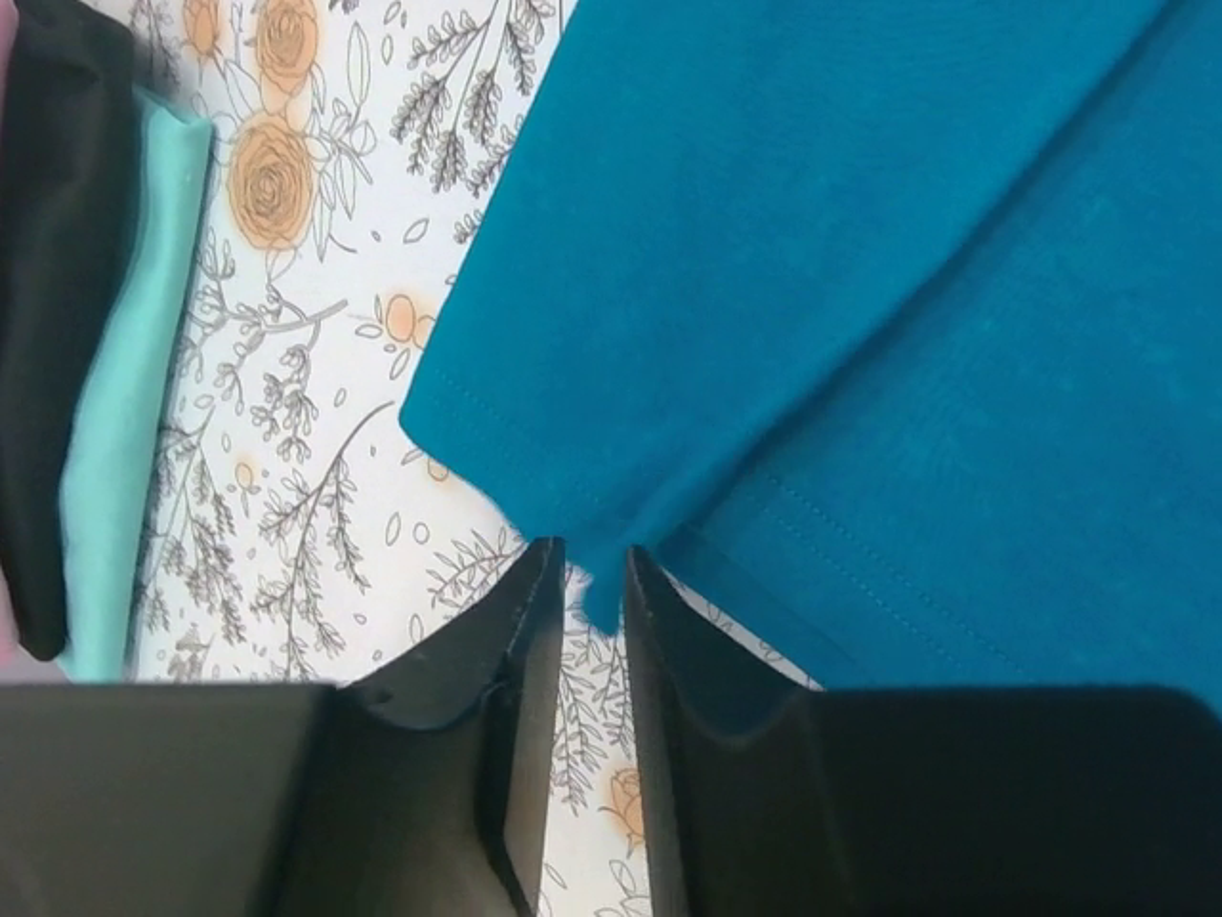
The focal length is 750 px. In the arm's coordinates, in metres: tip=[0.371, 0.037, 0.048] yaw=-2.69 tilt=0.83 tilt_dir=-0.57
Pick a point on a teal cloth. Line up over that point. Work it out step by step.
Teal cloth: at (104, 488)
Going straight down, the gripper lands at: (646, 525)
Gap right in the image ≈ -0.216 m
Gap up in the image ≈ -0.014 m, ignoring height (the point only appears above the landing spot because of the viewpoint)
Image right, in the arm's axes = (cos(yaw), sin(yaw)) = (cos(-2.69), sin(-2.69)) = (-0.900, -0.436)
Image up, in the arm's axes = (-sin(yaw), cos(yaw)) = (0.436, -0.900)
Move = gap right × image right + gap up × image up = -0.216 × (-0.900, -0.436) + (-0.014) × (0.436, -0.900) = (0.188, 0.107) m
Goal = tip + move = (0.371, 0.037) + (0.188, 0.107) = (0.559, 0.144) m
Length of the move = √(0.188² + 0.107²) = 0.216 m
Lined up already (within 0.02 m)? 0.216 ≥ 0.02, so no
